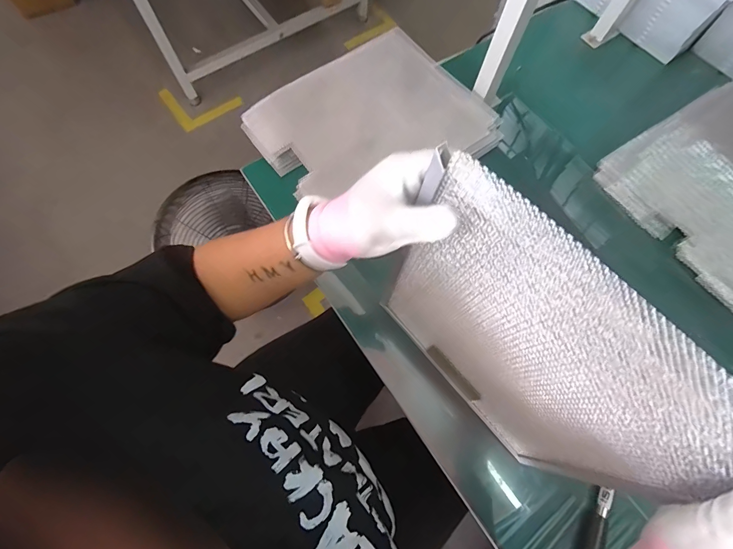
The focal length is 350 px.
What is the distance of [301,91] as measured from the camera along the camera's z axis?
1.993 feet

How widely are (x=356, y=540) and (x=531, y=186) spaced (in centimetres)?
92.7

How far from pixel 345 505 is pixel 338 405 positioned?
0.448 meters

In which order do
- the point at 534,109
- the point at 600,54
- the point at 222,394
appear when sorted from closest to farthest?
1. the point at 222,394
2. the point at 600,54
3. the point at 534,109

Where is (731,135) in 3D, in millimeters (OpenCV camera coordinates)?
(558, -213, 540)

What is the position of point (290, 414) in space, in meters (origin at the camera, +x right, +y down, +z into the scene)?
(-0.072, 0.133, 0.335)

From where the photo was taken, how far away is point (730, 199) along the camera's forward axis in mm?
527

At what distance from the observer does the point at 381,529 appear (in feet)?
0.977

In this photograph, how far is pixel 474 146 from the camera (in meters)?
0.581

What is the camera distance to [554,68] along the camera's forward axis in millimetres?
757

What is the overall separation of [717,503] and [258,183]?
624 millimetres

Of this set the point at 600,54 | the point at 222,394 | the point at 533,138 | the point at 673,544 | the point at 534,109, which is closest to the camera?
the point at 673,544

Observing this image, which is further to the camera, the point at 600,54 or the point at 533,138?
the point at 533,138

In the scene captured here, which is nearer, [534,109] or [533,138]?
[534,109]

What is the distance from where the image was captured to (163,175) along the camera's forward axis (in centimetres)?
167.4

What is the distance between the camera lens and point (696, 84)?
693mm

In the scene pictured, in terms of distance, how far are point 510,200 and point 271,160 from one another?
0.376 metres

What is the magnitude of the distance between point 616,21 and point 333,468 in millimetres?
925

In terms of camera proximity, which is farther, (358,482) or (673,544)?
(358,482)

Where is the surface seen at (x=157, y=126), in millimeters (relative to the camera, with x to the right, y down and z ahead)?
(-905, -641, 1531)

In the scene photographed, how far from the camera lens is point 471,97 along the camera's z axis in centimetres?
62.4

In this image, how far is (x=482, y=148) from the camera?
1.939 ft

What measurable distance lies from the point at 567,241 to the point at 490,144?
0.267 meters
